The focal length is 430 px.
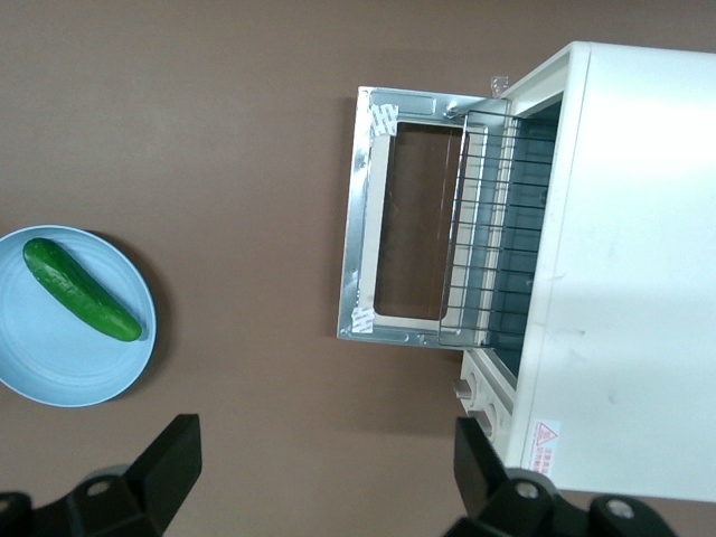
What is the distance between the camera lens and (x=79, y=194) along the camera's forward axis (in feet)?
1.685

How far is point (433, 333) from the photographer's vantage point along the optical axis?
20.55 inches

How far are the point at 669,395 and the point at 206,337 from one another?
0.493 metres

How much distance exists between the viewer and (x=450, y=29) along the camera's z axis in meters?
0.495

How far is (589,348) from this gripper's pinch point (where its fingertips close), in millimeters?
267

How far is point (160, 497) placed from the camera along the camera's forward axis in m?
0.110

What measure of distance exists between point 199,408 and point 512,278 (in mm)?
433

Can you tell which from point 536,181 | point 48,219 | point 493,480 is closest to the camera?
point 493,480

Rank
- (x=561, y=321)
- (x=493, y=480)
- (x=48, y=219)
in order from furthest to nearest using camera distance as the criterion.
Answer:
(x=48, y=219)
(x=561, y=321)
(x=493, y=480)

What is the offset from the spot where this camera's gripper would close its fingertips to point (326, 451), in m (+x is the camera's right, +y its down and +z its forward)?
(-0.040, 0.194, 0.427)

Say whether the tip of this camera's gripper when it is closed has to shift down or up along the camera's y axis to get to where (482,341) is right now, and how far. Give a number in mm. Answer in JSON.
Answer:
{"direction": "down", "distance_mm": 31}

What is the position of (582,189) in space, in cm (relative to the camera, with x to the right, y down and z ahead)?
(16.4, -5.9, 32.0)

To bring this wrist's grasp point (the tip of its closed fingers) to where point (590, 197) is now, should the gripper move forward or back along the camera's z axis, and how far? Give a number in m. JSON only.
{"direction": "forward", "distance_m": 0.166}

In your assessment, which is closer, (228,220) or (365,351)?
(228,220)

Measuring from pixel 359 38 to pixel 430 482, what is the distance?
1.899 ft

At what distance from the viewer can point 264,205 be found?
0.523 metres

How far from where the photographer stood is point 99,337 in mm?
538

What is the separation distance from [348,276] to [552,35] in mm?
369

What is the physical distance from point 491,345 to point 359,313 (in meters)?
0.158

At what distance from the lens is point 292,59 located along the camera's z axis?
0.495m

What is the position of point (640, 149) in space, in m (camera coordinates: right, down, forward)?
(0.205, -0.088, 0.315)

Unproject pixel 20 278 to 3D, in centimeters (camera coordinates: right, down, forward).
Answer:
(-41.9, 1.1, 52.2)

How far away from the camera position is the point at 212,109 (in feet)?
1.645

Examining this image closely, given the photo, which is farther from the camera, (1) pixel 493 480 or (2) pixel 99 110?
(2) pixel 99 110

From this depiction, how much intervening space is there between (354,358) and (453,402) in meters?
0.147

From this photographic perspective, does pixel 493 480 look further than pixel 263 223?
No

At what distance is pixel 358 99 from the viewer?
1.536 feet
